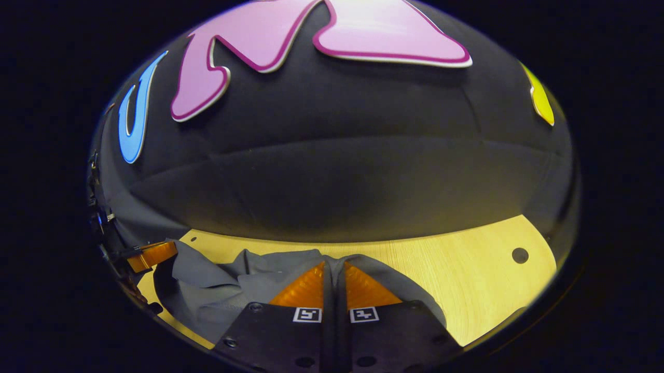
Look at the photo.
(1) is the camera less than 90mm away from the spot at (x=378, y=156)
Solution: no
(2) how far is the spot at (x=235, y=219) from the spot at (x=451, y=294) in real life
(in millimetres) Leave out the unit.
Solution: 424
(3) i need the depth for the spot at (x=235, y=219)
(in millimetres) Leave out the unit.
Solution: 298
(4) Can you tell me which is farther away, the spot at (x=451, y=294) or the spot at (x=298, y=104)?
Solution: spot at (x=451, y=294)
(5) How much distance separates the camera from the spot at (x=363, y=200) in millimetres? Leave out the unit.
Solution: 221
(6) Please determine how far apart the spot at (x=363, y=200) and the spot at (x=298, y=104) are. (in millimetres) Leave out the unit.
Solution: 155
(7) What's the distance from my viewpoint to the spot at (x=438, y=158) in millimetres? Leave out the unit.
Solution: 161
